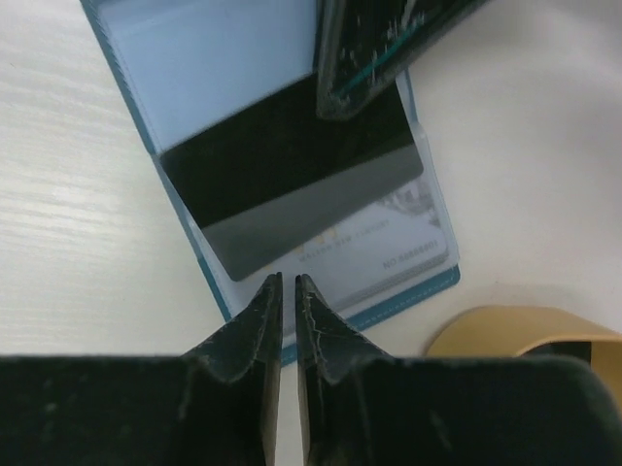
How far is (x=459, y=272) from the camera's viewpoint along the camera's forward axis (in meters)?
0.195

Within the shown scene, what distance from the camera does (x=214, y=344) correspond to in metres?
0.085

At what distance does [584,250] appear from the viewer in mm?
219

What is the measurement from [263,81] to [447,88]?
80 mm

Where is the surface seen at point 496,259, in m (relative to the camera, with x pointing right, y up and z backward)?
(0.088, -0.013, -0.203)

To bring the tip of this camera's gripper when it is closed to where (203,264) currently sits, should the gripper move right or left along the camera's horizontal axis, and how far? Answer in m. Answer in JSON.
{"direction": "left", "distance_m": 0.033}

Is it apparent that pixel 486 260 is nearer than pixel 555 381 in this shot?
No

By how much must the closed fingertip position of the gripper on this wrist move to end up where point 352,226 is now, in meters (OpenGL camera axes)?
(0.024, 0.020, -0.010)

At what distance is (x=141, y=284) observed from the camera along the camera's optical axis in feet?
0.513

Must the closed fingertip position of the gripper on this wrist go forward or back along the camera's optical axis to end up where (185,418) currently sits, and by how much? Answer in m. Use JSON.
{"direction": "back", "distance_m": 0.119}

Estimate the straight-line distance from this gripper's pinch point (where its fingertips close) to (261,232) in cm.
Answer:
2.1

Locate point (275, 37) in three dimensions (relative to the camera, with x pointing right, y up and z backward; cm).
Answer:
(-1.2, 6.7, -14.4)

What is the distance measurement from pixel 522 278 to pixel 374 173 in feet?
0.347

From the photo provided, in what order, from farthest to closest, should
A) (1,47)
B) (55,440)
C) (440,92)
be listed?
(440,92) > (1,47) > (55,440)

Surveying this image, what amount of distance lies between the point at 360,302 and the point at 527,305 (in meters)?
0.101

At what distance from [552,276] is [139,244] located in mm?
196

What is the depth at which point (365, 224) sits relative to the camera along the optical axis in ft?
0.527

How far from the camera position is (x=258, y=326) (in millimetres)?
95

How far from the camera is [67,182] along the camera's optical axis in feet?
0.466

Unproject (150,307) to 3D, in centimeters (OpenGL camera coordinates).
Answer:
(-6.2, -2.9, -15.9)

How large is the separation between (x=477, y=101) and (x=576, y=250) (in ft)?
0.319

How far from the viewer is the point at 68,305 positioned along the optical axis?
0.492ft

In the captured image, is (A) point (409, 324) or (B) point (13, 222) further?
(A) point (409, 324)

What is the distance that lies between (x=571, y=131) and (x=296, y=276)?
152mm

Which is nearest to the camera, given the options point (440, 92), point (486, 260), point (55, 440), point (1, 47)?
point (55, 440)

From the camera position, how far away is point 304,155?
0.497ft
